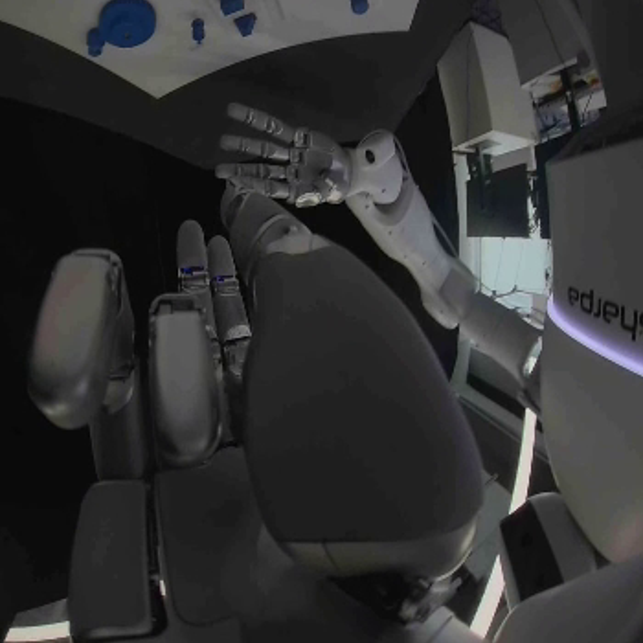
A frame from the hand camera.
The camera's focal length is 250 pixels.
How much distance separates the camera from the surface at [401, 186]? 0.40 m
From the camera, how far is the surface at [276, 103]? 0.39 m
Give the depth of the surface at [162, 111] relative to the camera. 0.30 m
